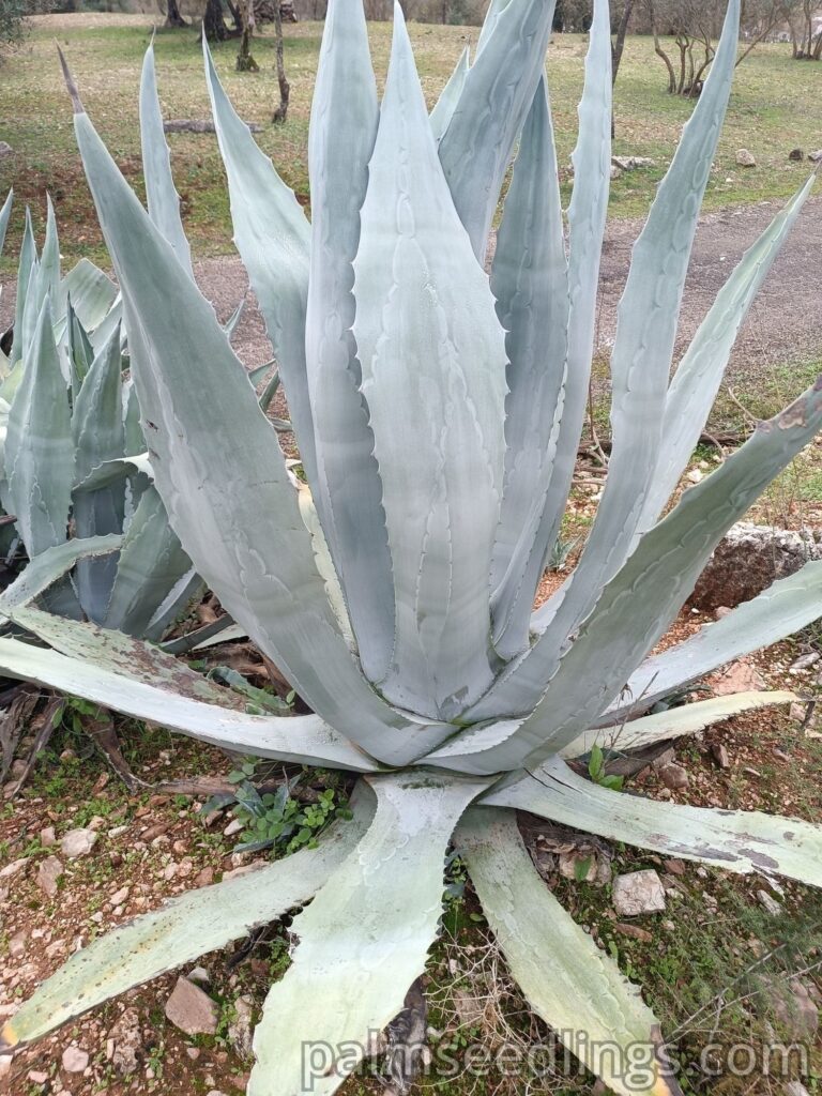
Am I right that the curved agave leaf near (430, 405) is wider than 10 centimetres? Write 1 for yes and 0 for no.
1
If I set the brown damaged leaf tip near (71, 84) beside the curved agave leaf near (430, 405), which one is bigger?
the curved agave leaf
What's the depth of the curved agave leaf near (430, 405) in this frame?
204 centimetres
Work out how far the brown damaged leaf tip near (71, 84) is from the camera's viewpoint.
182 centimetres
